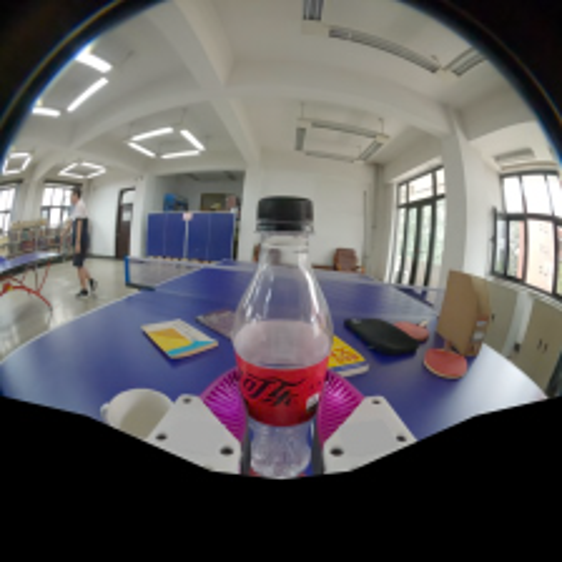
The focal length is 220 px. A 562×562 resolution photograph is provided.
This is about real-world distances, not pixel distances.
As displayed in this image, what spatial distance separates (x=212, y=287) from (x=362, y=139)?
5083mm

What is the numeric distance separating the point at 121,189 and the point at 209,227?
15.675ft

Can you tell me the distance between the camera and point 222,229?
19.697 ft

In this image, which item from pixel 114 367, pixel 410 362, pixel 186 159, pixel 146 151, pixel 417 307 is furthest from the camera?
pixel 186 159

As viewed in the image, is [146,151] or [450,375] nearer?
[450,375]

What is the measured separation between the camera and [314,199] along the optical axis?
5.88 m

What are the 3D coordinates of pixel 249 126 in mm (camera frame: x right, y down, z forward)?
(-673, -3251, 3775)

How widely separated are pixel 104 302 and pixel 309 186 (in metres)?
5.72

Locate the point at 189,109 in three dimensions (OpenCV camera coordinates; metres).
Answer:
(-1.896, -3.527, 3.131)

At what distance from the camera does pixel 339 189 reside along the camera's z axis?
580.7 cm

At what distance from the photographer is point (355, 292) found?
103.2 centimetres

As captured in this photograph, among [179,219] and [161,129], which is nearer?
[161,129]

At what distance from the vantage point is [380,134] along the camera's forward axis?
119.43 inches

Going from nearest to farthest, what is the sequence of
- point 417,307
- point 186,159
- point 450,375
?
point 450,375, point 417,307, point 186,159

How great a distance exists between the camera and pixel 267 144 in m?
5.18

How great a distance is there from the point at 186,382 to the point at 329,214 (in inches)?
242.22

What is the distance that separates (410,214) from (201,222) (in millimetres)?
5683

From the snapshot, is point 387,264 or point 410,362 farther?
point 387,264

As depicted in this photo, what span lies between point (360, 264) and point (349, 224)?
121.4cm

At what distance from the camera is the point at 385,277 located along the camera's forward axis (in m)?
5.51

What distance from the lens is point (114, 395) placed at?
0.27 m

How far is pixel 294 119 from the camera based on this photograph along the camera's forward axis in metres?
3.68

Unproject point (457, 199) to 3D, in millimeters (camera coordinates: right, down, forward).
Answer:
(2544, -1164, 2191)
